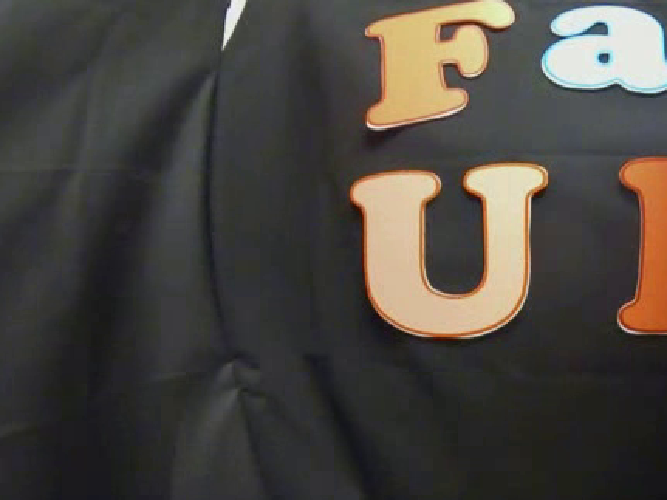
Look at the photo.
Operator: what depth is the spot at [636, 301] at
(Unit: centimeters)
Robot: 62.6
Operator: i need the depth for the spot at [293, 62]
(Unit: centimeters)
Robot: 98.7
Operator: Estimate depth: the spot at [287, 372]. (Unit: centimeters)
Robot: 90.5
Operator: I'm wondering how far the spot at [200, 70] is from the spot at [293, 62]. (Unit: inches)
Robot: 7.8
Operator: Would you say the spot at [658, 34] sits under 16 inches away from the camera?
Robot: no
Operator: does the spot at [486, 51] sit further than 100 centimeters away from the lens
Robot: no
